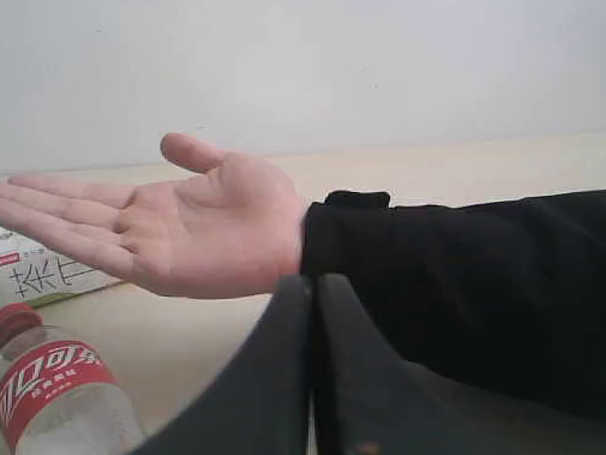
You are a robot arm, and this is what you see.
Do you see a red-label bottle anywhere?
yes

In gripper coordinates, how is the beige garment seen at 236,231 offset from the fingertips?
This photo doesn't show any beige garment.

